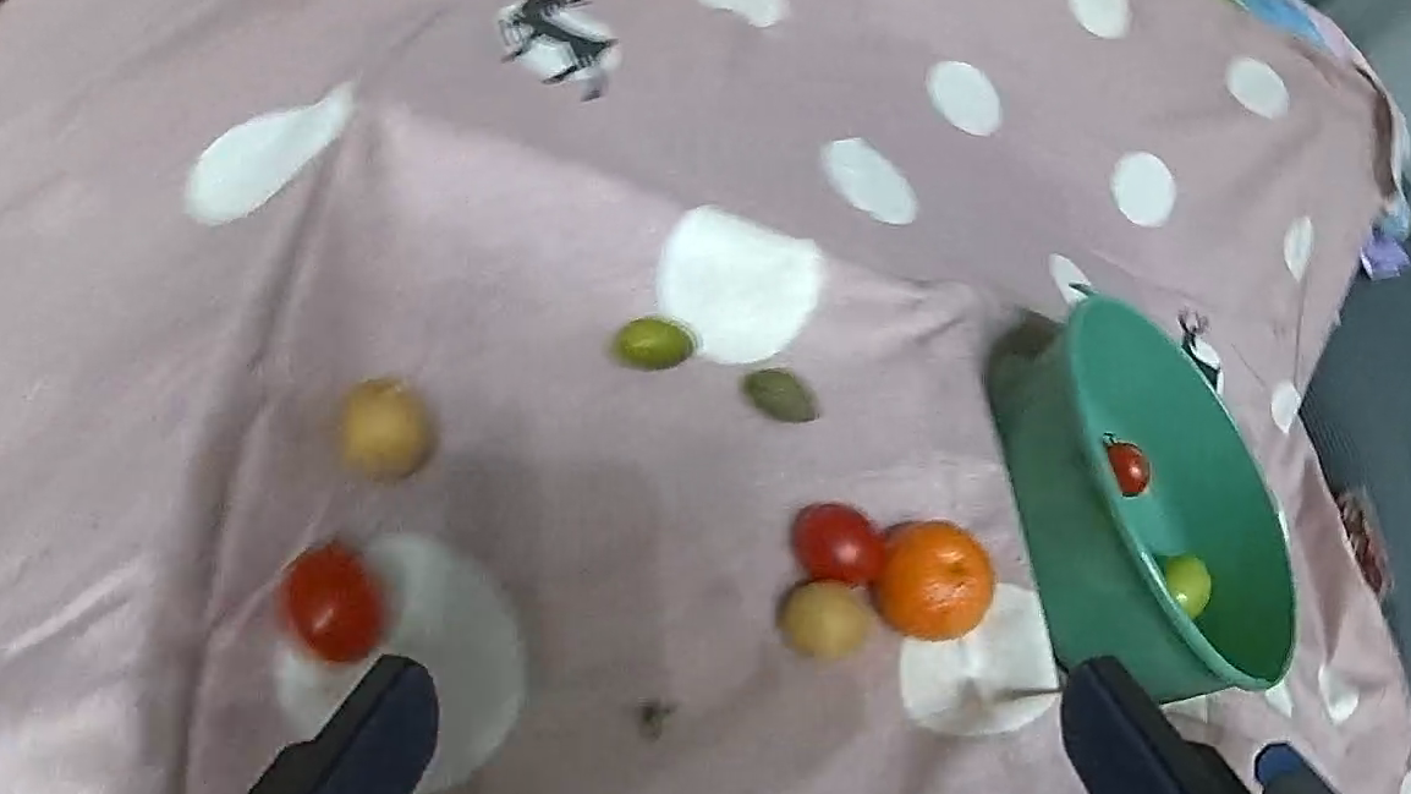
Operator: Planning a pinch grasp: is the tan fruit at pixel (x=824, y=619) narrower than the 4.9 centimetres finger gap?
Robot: yes
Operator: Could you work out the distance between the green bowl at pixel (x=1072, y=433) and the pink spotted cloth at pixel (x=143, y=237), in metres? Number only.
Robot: 0.343
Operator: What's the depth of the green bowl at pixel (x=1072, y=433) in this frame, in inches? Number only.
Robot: 10.7
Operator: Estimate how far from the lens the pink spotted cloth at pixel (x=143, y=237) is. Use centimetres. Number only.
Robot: 17.7
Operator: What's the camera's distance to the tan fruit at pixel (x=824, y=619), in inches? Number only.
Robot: 9.2
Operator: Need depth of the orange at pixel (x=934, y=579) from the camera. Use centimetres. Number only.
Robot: 25.2
